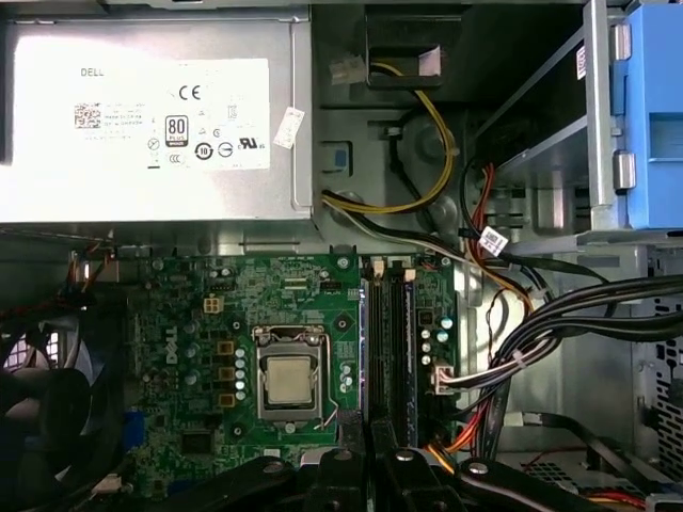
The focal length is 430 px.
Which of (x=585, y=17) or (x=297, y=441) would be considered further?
(x=297, y=441)

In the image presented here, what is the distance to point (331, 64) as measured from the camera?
0.221 meters

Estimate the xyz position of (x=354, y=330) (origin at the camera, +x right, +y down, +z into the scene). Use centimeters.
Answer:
(1.1, 4.9, 29.9)

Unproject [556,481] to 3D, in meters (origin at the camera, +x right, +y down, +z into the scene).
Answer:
(0.136, 0.139, 0.263)

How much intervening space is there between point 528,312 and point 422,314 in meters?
0.076

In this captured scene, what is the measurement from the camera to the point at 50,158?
0.524 feet

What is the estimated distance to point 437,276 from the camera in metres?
0.301

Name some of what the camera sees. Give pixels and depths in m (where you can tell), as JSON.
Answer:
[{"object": "ram", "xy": [364, 352]}, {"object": "processor socket", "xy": [289, 379], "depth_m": 0.292}, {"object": "silver power supply", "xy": [149, 128], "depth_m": 0.160}]

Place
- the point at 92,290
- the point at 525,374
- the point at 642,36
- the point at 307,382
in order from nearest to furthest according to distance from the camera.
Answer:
1. the point at 642,36
2. the point at 92,290
3. the point at 307,382
4. the point at 525,374

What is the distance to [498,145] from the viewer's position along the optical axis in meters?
0.248

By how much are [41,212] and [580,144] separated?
230 millimetres

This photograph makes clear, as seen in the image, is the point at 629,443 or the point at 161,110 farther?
the point at 629,443

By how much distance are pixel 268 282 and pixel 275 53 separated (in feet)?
0.559

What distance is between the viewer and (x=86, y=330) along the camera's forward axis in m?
0.223

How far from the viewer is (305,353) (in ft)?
0.965

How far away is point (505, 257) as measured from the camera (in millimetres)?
230

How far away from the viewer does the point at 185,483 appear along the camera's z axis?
295 millimetres

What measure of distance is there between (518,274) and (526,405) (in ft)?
0.323
